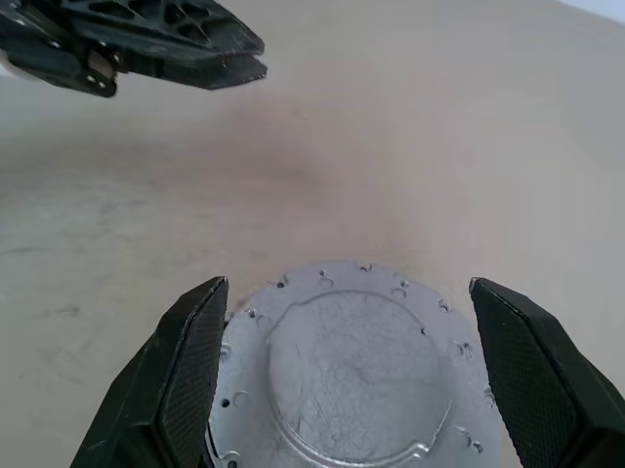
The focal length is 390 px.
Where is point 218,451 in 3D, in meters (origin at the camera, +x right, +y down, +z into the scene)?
(-0.027, 0.067, 0.117)

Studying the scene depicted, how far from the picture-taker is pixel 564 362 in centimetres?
6.9

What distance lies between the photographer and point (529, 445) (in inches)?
2.87

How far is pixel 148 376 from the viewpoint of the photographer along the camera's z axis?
67 millimetres

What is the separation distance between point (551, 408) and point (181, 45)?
5.99 inches

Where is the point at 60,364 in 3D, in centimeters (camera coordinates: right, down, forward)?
(-10.3, 5.4, 15.8)

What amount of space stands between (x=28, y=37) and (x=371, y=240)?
17.1 centimetres

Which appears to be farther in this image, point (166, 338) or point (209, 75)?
point (209, 75)

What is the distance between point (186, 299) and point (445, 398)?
0.088 metres

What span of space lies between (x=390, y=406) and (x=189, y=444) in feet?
0.235

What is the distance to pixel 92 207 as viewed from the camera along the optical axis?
22.4 centimetres

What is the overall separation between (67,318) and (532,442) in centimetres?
18.1

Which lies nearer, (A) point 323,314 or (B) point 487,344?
(B) point 487,344

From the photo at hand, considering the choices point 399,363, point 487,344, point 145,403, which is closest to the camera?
point 145,403

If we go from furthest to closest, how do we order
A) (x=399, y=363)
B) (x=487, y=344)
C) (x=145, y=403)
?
1. (x=399, y=363)
2. (x=487, y=344)
3. (x=145, y=403)

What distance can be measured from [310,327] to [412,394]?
0.135 feet

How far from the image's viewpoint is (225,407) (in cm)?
12.5

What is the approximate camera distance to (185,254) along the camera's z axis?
0.200 metres

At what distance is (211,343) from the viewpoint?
0.087 metres

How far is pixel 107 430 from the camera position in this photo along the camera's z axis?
2.32 inches

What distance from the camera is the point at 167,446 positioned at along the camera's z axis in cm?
6.3

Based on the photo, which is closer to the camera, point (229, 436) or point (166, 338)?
point (166, 338)

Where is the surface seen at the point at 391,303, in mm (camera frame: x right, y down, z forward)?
(32, 27, 148)
